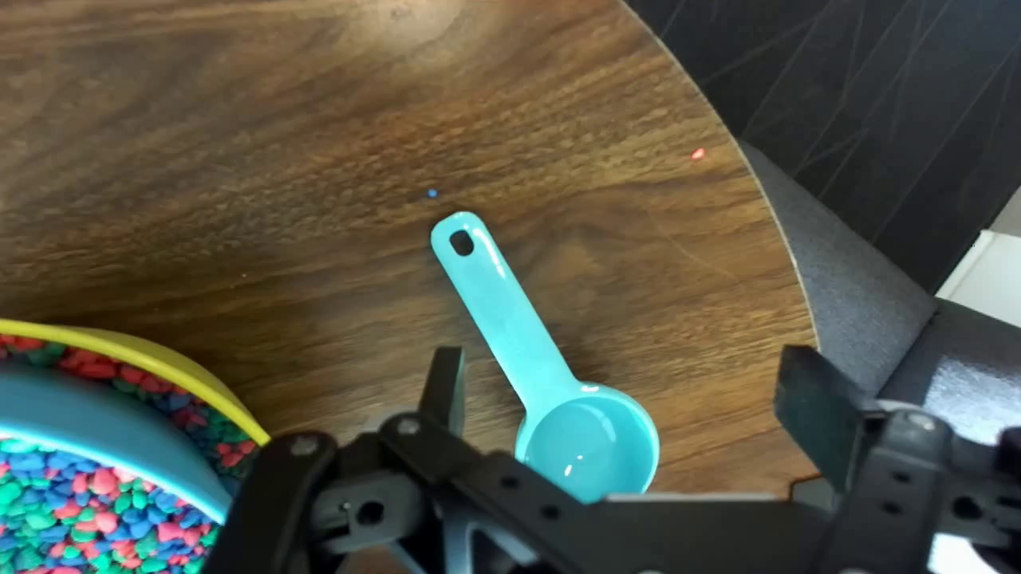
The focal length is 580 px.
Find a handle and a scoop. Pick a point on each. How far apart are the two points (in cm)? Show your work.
Handle: pixel (480, 273), depth ≈ 23.1 cm
Scoop: pixel (586, 431), depth ≈ 26.2 cm
Gap in the image plane ≈ 8.4 cm
Depth gap = 26.2 - 23.1 = 3.1 cm
Total distance = sqrt(gap in the image plane^2 + depth gap^2) = sqrt(8.4^2 + 3.1^2) = 9.0 cm
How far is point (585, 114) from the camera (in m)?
0.232
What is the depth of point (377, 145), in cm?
21.9
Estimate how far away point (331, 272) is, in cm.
23.1
